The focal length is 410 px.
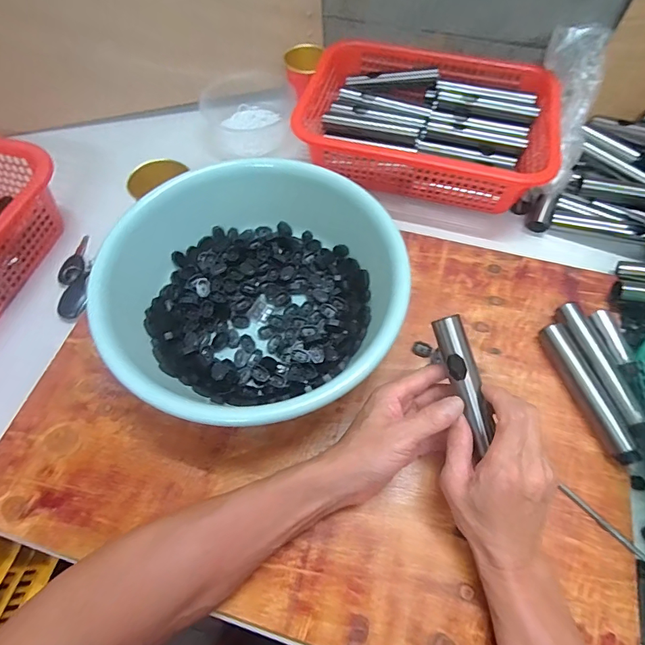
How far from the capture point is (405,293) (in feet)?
1.274

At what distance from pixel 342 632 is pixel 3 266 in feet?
1.722

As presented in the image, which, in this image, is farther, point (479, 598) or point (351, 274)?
point (351, 274)

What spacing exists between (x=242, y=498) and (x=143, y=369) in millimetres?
147

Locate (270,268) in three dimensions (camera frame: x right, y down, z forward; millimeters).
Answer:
(-64, -66, 500)

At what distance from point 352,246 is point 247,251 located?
5.11 inches

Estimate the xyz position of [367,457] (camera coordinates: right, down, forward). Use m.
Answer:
(0.037, 0.112, 0.341)

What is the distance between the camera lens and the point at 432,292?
50.1 cm

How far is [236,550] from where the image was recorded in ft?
1.072

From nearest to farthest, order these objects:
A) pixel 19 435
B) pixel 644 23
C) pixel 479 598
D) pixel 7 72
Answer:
pixel 479 598
pixel 19 435
pixel 644 23
pixel 7 72

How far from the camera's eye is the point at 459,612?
0.348m

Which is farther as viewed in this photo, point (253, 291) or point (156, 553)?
point (253, 291)

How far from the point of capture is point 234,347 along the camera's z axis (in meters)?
0.458

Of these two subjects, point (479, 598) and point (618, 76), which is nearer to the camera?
point (479, 598)

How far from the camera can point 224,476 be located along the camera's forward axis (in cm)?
40.1

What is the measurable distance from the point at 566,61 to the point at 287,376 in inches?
22.12

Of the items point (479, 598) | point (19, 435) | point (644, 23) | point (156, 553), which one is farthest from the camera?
point (644, 23)

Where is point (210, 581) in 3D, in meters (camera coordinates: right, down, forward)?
(-0.087, 0.202, 0.319)

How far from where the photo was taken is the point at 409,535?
37.8cm

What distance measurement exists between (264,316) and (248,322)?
20 millimetres

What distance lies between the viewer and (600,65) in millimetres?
522

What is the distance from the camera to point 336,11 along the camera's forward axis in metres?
0.600

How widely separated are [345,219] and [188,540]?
351 millimetres
